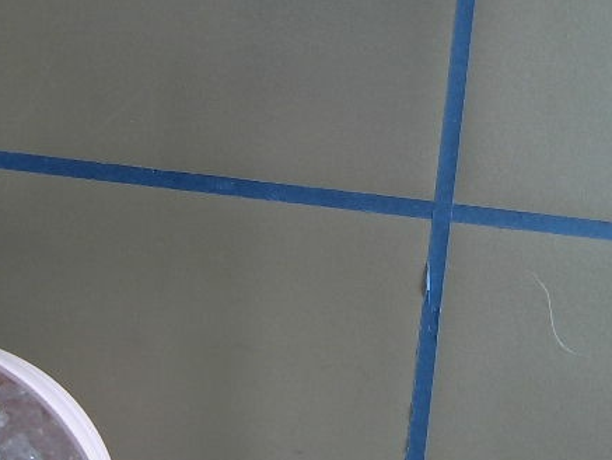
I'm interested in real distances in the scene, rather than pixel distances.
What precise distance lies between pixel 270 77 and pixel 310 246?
0.097m

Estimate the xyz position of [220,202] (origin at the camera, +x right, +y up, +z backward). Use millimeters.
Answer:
(-48, 15, -360)

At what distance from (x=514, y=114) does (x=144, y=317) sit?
23.5 cm

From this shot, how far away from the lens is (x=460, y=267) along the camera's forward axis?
36.4 cm

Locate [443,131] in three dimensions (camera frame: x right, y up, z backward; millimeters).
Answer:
(77, 55, -365)

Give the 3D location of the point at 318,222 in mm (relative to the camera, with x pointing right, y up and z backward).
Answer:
(7, 4, -361)

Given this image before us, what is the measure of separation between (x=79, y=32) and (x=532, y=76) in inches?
10.13

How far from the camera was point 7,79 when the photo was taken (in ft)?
1.168

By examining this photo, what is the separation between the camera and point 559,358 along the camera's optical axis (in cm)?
36.5

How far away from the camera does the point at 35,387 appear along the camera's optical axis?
10.19 inches

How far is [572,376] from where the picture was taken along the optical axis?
366 millimetres

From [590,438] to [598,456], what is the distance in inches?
0.43

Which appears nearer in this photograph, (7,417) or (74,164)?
(7,417)

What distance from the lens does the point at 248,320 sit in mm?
359

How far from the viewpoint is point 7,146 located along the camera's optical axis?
355 mm

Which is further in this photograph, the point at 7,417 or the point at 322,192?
the point at 322,192

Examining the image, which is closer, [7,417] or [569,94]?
[7,417]

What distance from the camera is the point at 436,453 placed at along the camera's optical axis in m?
0.362

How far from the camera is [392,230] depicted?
36.3cm

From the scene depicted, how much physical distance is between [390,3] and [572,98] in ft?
0.379
